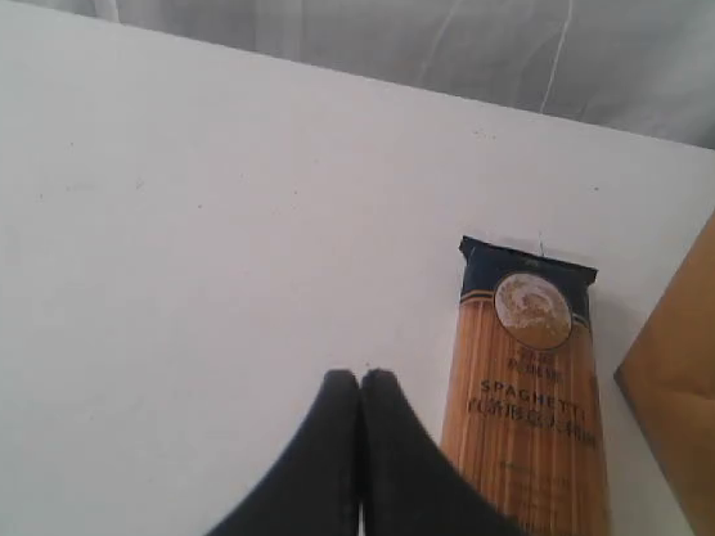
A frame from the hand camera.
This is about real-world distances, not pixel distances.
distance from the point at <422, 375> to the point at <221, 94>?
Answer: About 39.4 cm, straight-line.
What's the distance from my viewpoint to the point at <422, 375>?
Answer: Estimated at 39.6 cm.
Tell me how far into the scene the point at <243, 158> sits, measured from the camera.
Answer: 56.0 cm from the camera.
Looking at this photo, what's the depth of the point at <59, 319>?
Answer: Around 39.0 cm.
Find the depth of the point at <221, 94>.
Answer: Maybe 64.7 cm.
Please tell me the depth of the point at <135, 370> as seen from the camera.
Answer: The point at <135, 370> sits about 36.9 cm away.
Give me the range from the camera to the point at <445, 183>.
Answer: Close to 57.5 cm.
